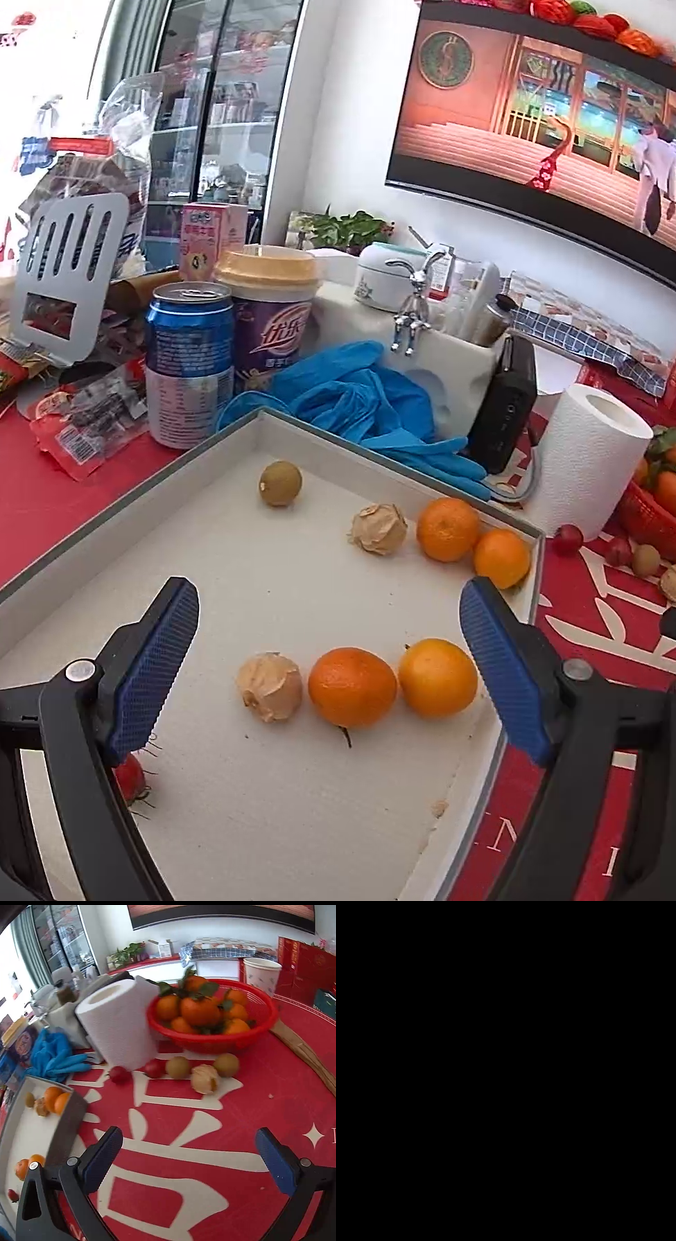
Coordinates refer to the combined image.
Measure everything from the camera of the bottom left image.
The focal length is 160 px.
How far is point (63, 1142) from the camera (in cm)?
12.9
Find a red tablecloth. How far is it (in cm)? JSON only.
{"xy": [238, 1111], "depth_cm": 14.8}
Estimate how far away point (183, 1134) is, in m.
0.142
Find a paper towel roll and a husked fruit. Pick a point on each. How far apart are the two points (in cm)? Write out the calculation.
Paper towel roll: at (118, 1029), depth ≈ 14.9 cm
Husked fruit: at (204, 1079), depth ≈ 14.7 cm
Gap across the image ≈ 10.2 cm
Depth gap = 14.9 - 14.7 = 0.2 cm
Straight-line distance = √(gap across the image² + depth gap²) = √(10.2² + 0.2²) = 10.2 cm
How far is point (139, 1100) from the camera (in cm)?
17.0
